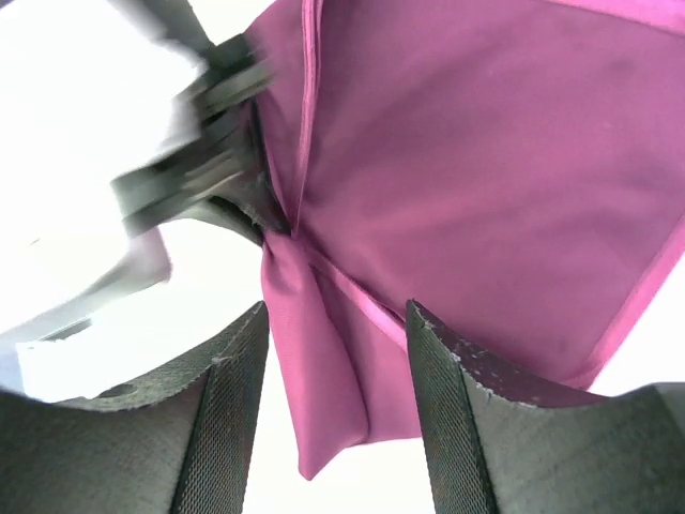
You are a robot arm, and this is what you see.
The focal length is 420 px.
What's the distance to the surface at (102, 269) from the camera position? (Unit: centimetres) around 7.1 centimetres
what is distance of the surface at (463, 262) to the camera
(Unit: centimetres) around 21.0 centimetres
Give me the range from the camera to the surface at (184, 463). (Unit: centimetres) around 7.2 centimetres
